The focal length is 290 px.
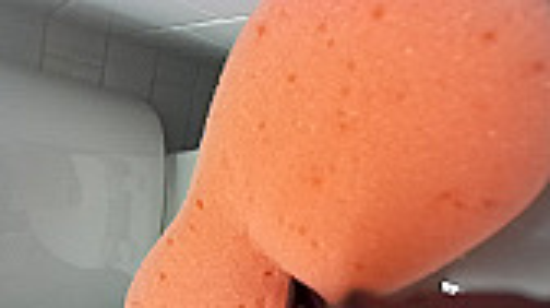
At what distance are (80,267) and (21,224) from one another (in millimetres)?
81

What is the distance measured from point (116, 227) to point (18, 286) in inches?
4.04

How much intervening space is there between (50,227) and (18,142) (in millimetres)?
93

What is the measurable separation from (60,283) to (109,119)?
194 mm

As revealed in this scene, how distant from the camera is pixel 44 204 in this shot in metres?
0.292

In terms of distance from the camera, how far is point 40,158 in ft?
0.949

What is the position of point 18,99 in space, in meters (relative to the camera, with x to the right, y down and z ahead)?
(-0.260, -0.059, 0.295)

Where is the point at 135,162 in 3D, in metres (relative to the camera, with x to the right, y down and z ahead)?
(-0.162, 0.007, 0.352)

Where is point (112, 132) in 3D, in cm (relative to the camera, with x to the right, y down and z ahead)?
(-18.5, -2.9, 34.1)

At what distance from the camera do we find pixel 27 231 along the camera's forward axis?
28.6cm

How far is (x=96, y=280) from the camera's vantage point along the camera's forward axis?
345 millimetres

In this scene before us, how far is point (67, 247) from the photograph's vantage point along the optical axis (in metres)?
0.314

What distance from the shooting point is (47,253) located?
0.302 meters

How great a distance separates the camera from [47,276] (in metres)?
0.308

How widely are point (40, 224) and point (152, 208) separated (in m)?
0.114

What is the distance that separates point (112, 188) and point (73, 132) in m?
0.075

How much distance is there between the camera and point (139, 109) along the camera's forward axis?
1.245 ft

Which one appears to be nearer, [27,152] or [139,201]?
[27,152]

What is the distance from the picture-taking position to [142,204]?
36.0 cm
